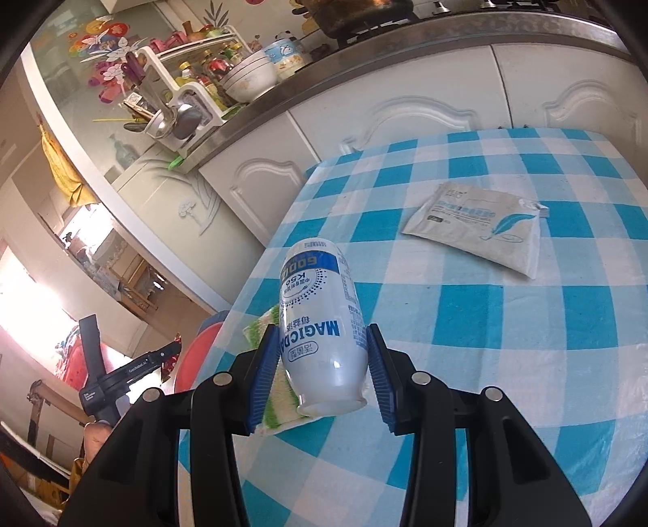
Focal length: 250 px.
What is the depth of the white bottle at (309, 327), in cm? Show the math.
Real size: about 3.7 cm
Endpoints: (280, 330), (363, 323)
Apparent size = sqrt((363 - 280)^2 + (330 - 323)^2) = 83 px
Distance = focal length * real size / apparent size = 250 * 3.7 / 83 = 11.1 cm
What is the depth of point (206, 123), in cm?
52.3
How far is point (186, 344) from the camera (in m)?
1.485
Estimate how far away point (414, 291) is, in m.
0.212
